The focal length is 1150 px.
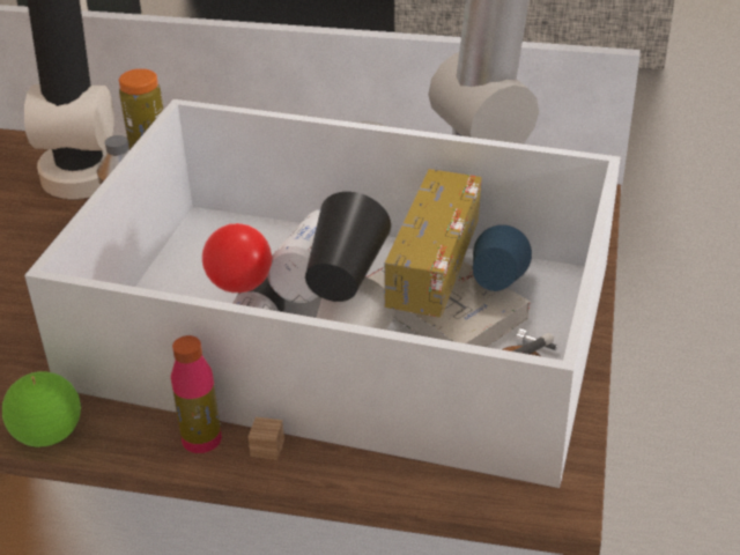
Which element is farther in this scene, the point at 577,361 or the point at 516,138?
the point at 516,138

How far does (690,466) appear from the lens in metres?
2.201

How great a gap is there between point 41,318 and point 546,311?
0.613 m

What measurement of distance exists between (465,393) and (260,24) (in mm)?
912

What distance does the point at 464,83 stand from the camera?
149.6 centimetres

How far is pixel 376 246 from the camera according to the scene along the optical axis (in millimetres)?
1330

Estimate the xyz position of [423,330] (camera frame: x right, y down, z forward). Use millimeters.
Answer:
(66, 64, 1407)

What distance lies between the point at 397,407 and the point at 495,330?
0.230 m

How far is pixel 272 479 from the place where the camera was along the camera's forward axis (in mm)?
1242

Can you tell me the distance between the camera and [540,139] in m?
1.877

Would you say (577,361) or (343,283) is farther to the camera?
(343,283)

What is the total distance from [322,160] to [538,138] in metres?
0.487

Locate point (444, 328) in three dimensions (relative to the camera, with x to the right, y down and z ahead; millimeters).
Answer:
(90, 62, 1381)

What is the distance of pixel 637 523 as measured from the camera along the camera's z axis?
6.879 ft

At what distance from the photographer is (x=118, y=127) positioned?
80.03 inches

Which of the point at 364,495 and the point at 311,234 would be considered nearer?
the point at 364,495

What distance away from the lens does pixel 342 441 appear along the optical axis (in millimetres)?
1275

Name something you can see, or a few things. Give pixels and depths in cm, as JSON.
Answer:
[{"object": "cup", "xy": [501, 257], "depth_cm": 137.7}, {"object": "box", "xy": [433, 243], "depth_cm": 134.6}, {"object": "cube", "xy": [266, 438], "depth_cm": 124.7}]
